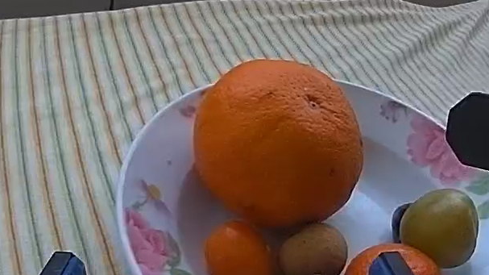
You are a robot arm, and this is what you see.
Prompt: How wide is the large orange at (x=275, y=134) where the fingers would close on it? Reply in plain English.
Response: The large orange at (x=275, y=134) measures 6.7 centimetres across.

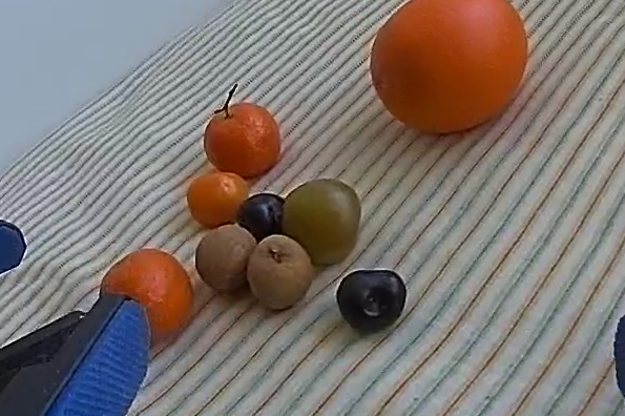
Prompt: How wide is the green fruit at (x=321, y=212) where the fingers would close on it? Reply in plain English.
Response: The green fruit at (x=321, y=212) measures 3.0 centimetres across.

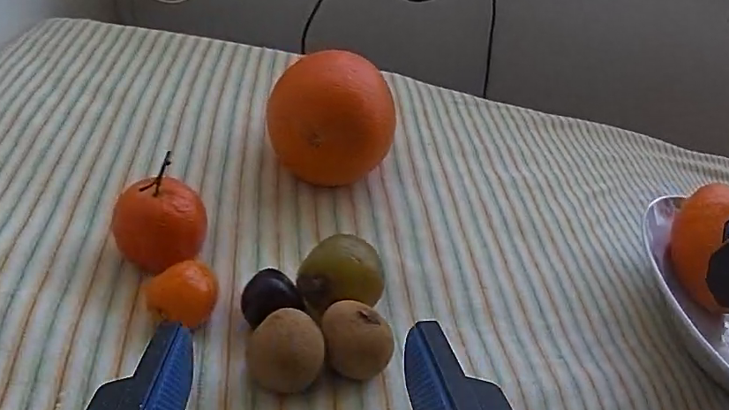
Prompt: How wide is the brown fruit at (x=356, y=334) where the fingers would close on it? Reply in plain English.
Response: The brown fruit at (x=356, y=334) measures 2.3 centimetres across.

